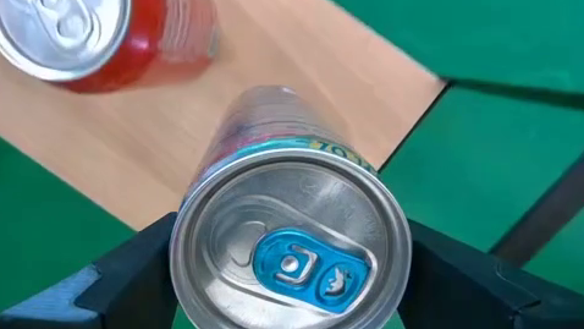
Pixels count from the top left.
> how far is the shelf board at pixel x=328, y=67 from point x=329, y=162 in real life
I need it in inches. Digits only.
7.0
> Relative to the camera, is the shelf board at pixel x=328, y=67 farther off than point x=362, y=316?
yes
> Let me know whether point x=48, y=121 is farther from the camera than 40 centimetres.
no
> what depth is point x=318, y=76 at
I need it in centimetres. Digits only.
25.1
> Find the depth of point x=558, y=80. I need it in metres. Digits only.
0.294
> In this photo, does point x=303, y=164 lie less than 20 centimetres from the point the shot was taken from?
yes
